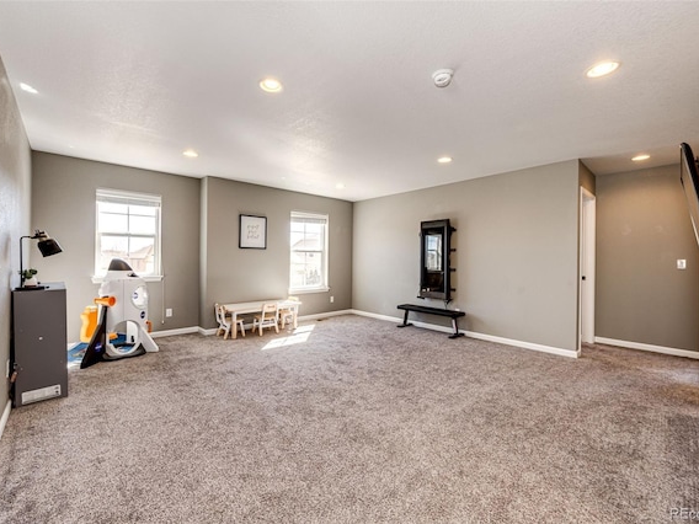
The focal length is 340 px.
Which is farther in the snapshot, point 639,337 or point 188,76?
point 639,337

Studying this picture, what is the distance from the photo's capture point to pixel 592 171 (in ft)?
15.5

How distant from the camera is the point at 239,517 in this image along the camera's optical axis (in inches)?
62.5

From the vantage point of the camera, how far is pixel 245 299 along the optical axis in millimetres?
5784

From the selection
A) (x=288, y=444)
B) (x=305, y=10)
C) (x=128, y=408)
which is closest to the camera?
(x=305, y=10)

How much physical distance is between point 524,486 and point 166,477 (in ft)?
6.34

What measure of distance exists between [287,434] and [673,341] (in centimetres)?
499

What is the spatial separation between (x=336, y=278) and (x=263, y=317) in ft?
6.78

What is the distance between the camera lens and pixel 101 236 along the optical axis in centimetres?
467

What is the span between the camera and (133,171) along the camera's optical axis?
4.91 meters

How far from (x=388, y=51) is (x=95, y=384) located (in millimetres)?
3770

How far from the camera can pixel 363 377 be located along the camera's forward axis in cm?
347

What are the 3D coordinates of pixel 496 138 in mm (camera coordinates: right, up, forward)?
(1532, 1288, 3521)

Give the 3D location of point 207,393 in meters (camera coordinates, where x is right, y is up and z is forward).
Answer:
(-1.26, -1.16, 3.05)

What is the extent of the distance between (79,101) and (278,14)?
7.05ft

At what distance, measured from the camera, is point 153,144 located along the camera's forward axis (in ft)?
12.8

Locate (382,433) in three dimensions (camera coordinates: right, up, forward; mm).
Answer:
(226, -1182, 2346)

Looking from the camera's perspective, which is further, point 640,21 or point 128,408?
point 128,408

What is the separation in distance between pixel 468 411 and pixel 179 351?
3541 mm

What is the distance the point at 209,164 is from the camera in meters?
4.66

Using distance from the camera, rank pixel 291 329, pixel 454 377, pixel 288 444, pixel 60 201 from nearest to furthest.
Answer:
pixel 288 444 < pixel 454 377 < pixel 60 201 < pixel 291 329

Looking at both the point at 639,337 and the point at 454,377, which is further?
the point at 639,337

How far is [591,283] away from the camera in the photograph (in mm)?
4839
